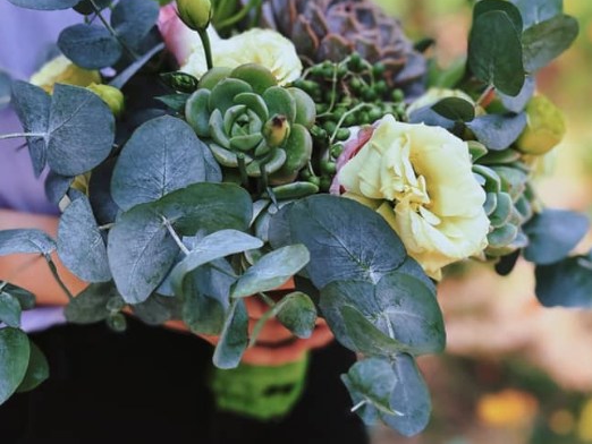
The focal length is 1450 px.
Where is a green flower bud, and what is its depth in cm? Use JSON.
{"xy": [541, 127], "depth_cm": 80.4}
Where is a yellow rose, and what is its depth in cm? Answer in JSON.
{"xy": [421, 191], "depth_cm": 71.2}
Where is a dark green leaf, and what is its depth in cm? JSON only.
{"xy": [344, 239], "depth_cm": 69.9}
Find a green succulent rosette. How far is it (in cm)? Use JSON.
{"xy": [253, 122], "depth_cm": 72.4}
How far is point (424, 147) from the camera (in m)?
0.71
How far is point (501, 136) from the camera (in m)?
0.77
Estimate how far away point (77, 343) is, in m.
0.92
